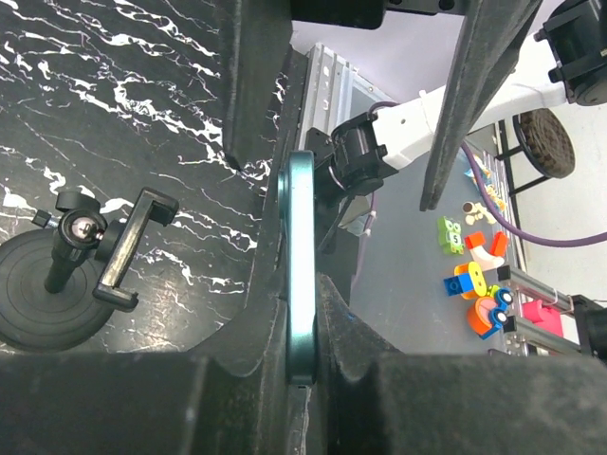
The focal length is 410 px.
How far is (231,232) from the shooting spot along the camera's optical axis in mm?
511

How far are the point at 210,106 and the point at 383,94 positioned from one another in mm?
398

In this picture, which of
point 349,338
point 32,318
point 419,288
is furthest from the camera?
point 419,288

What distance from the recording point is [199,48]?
0.58 m

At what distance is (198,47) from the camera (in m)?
0.58

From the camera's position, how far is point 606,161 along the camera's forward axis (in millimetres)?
2203

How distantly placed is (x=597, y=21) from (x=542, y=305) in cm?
70.0

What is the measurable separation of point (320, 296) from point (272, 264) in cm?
42.1

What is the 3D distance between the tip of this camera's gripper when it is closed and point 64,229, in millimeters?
167

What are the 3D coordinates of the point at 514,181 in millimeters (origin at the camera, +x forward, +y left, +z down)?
(2332, -1210, -263)

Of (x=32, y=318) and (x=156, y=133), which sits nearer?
(x=32, y=318)

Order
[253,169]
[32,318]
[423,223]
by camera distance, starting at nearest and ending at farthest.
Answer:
[32,318] < [253,169] < [423,223]

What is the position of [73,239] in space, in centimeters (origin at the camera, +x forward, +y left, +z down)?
(24.1, 13.4, 0.7)

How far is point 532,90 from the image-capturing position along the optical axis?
0.40 meters

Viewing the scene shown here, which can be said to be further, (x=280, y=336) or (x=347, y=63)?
(x=347, y=63)

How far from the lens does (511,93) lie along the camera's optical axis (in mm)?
408

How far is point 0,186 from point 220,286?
23.5cm

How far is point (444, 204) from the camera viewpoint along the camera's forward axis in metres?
0.81

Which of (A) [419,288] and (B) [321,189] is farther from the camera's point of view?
(A) [419,288]

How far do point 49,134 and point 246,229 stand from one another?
0.774ft

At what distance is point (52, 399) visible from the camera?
31mm

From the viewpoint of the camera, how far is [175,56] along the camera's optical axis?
0.55 m

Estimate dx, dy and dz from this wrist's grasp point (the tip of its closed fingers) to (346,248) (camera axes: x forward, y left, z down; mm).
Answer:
(465, -65, 13)

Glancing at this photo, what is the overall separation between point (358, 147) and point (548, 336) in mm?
646

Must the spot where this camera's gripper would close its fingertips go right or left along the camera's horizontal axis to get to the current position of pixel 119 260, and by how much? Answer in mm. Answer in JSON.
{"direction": "left", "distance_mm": 105}

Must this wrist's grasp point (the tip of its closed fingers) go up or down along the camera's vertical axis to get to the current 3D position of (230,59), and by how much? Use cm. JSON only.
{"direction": "up", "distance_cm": 7.1}

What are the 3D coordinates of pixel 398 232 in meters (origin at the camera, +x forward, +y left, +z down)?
(0.700, -0.163, 0.009)
